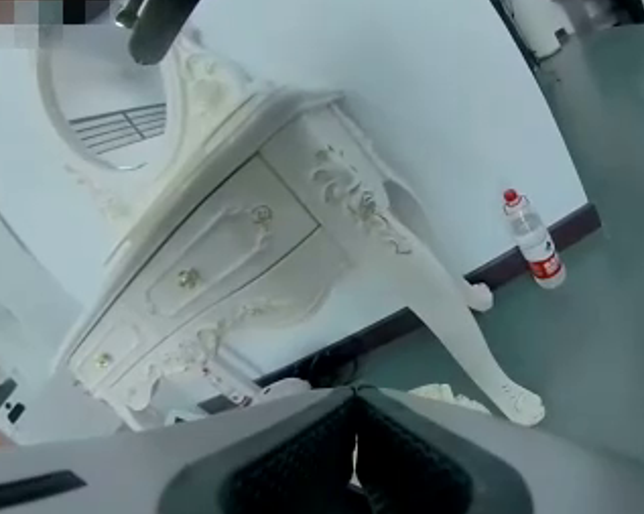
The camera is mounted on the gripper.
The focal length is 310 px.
<question>Estimate how far from the lens the white dresser at <226, 244> is. Give it in m. Just the number. If it isn't there, say "unknown".</question>
<answer>0.388</answer>
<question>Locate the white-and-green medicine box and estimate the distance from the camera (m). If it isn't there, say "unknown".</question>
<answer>unknown</answer>
<question>What's the camera depth reading for pixel <407, 283>? Give it in m. Just the number.</question>
<answer>0.381</answer>
<question>Say whether pixel <157, 218> is located less than 0.2 m from the camera that shot this. Reply YES or NO.</question>
<answer>NO</answer>
